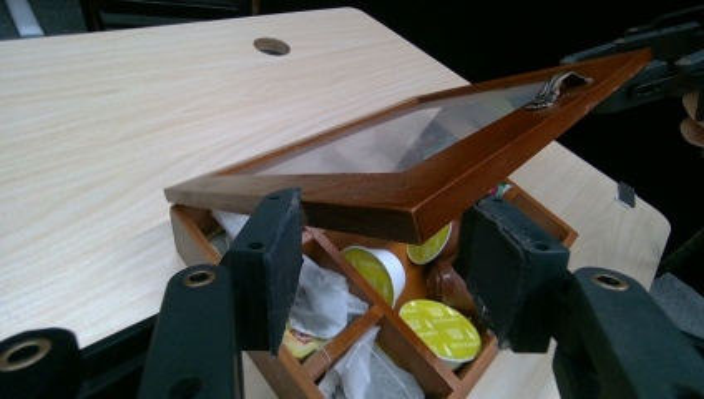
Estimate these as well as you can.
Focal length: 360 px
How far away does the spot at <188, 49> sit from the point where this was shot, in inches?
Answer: approx. 17.1 in
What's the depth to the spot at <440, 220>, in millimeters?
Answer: approx. 84 mm
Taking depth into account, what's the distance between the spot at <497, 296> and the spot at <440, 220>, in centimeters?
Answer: approx. 2.1 cm
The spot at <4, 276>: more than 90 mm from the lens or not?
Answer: yep
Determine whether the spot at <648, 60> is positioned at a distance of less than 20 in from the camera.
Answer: yep
